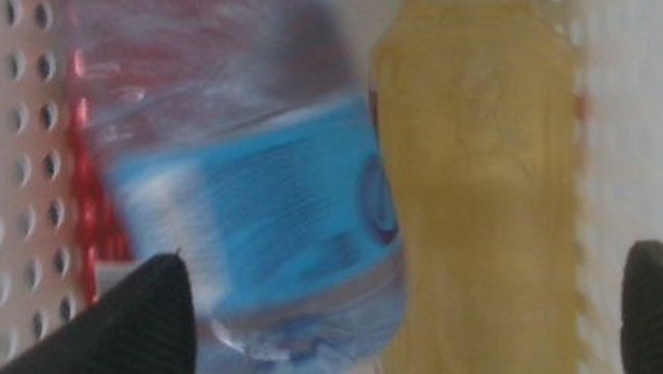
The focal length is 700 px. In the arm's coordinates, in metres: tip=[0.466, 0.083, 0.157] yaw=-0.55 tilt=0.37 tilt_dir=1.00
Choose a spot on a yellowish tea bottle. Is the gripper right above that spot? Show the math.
Yellowish tea bottle: pixel (477, 151)
Going straight down, the gripper lands at: (402, 228)
Offset right in the image ≈ 0.023 m
Offset up in the image ≈ 0.018 m
Image right, in the arm's axes = (cos(yaw), sin(yaw)) = (cos(-0.55), sin(-0.55)) = (0.853, -0.523)
Image up, in the arm's axes = (-sin(yaw), cos(yaw)) = (0.523, 0.853)
Move = offset right × image right + offset up × image up = 0.023 × (0.853, -0.523) + 0.018 × (0.523, 0.853) = (0.029, 0.003) m
Goal = tip + move = (0.466, 0.083) + (0.029, 0.003) = (0.495, 0.086) m
Length of the move = √(0.029² + 0.003²) = 0.029 m
Lined up (within 0.02 m)? 0.029 ≥ 0.02, so no
